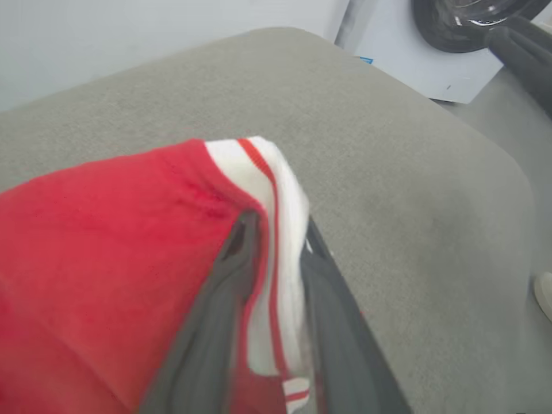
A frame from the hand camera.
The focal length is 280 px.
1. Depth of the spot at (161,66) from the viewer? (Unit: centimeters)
34.6 cm
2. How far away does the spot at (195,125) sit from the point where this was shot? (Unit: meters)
0.282 m
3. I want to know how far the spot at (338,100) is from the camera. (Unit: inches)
14.4 in
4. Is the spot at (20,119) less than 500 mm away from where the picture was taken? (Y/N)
Y
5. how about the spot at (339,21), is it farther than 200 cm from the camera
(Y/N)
N
